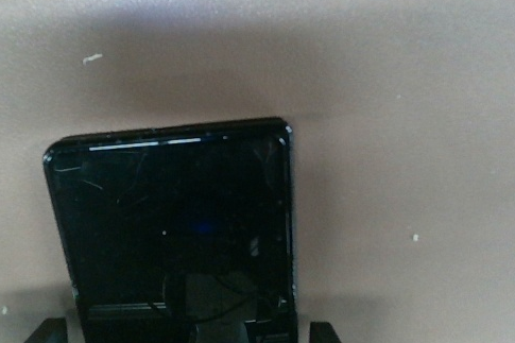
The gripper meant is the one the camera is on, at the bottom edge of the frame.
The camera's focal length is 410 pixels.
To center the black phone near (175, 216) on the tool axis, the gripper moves 0 centimetres to the left and 5 centimetres up.
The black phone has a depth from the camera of 12 centimetres.
